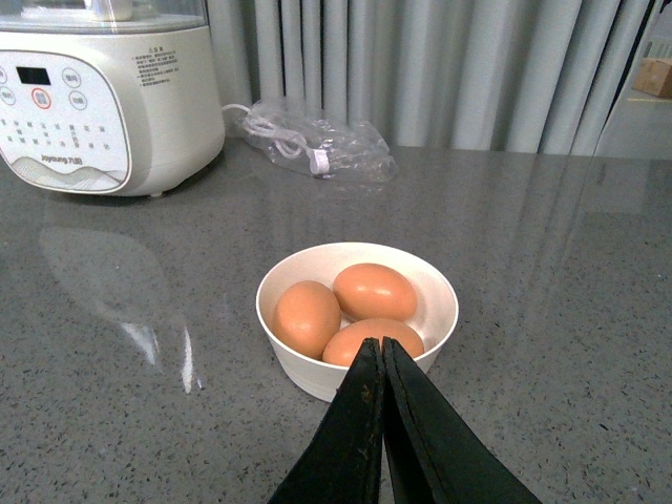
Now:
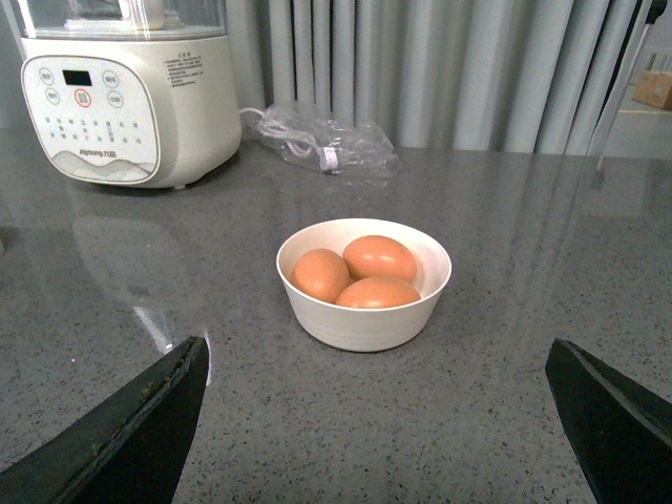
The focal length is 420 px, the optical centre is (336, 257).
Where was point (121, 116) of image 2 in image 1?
[85, 118]
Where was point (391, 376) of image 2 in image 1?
hidden
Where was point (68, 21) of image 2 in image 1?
[24, 9]
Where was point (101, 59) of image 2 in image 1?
[60, 55]
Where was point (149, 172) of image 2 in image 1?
[120, 181]
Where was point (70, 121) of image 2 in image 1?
[29, 124]
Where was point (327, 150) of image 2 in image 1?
[317, 153]
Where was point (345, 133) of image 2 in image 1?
[338, 134]
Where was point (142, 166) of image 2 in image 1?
[111, 174]
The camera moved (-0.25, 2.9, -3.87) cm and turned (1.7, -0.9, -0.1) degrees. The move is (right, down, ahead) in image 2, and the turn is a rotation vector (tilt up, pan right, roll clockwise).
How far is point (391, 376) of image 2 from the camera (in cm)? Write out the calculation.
Same point in image 1: hidden, so can't triangulate
Depth ~ 25.3 cm
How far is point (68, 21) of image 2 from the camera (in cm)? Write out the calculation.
Same point in image 1: (24, 9)
Lens distortion: small
With the camera's turn undone = (24, 9) rotated by (-1.7, 0.9, 0.1) degrees = (40, 28)
Parallax in x = 40 - 68 = -28 px
Pixels from centre = 40 - 336 = -296 px
Depth = (focal length * move right - pixels from centre * move ahead) / parallax = (420 * (-0.25) - (-296) * (-3.87)) / (-28) = (-105 - 1145.52) / (-28) = -1250.52 / (-28) = 44.7 cm
